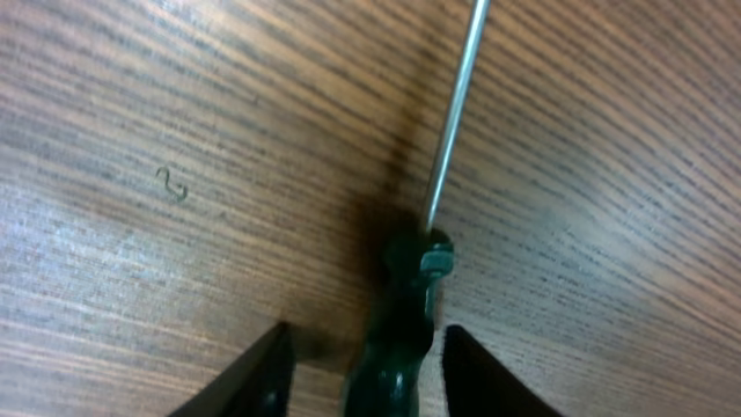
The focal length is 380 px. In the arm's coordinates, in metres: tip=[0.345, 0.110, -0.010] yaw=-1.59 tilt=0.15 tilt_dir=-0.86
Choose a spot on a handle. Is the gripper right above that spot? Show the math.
Handle: pixel (401, 336)
Spot straight below the gripper: (367, 342)
Gap right in the image: about 0.007 m
Gap up in the image: about 0.010 m
Image right, in the arm's axes = (cos(yaw), sin(yaw)) = (cos(-1.59), sin(-1.59)) = (-0.019, -1.000)
Image up, in the arm's axes = (-sin(yaw), cos(yaw)) = (1.000, -0.019)
Move = gap right * image right + gap up * image up = 0.007 * (-0.019, -1.000) + 0.010 * (1.000, -0.019) = (0.010, -0.007) m
Goal = tip + move = (0.345, 0.110) + (0.010, -0.007) = (0.355, 0.103) m
Length of the move = sqrt(0.010^2 + (-0.007)^2) = 0.012 m
Lined up (within 0.02 m)? 0.012 < 0.02, so yes
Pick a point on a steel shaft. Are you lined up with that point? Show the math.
Steel shaft: pixel (454, 116)
Spot straight below the gripper: (367, 342)
Gap right in the image: about 0.019 m
Gap up in the image: about 0.055 m
Image right, in the arm's axes = (cos(yaw), sin(yaw)) = (cos(-1.59), sin(-1.59)) = (-0.019, -1.000)
Image up, in the arm's axes = (-sin(yaw), cos(yaw)) = (1.000, -0.019)
Move = gap right * image right + gap up * image up = 0.019 * (-0.019, -1.000) + 0.055 * (1.000, -0.019) = (0.055, -0.020) m
Goal = tip + move = (0.345, 0.110) + (0.055, -0.020) = (0.400, 0.090) m
Length of the move = sqrt(0.055^2 + (-0.020)^2) = 0.059 m
Lined up (within 0.02 m)? 0.059 >= 0.02, so no
